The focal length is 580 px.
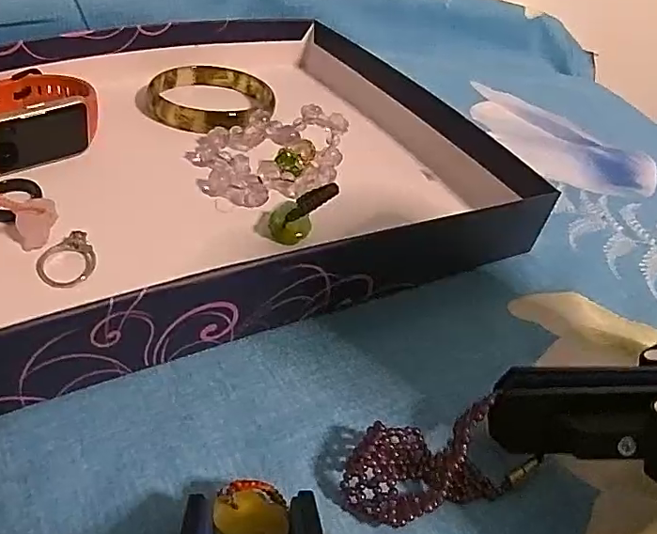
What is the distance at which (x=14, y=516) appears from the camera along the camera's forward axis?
10.8cm

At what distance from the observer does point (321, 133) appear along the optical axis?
273 mm

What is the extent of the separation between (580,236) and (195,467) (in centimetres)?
22.0

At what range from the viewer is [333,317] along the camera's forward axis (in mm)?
182

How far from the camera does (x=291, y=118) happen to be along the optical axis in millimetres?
278

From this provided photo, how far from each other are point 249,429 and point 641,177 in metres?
0.34

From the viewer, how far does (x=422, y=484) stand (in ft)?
0.46

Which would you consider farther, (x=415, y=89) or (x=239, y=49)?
(x=239, y=49)

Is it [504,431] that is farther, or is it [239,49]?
[239,49]

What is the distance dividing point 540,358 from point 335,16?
314 mm

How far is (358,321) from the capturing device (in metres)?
0.18

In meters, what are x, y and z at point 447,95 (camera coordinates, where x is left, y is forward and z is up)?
(-0.079, 0.361, 0.112)

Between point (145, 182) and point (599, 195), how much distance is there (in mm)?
252

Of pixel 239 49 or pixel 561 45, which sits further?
pixel 561 45

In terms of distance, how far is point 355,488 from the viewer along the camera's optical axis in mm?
137

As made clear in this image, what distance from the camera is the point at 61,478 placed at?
119 mm

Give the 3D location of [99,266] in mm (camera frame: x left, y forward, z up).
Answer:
(72, 173, 2)
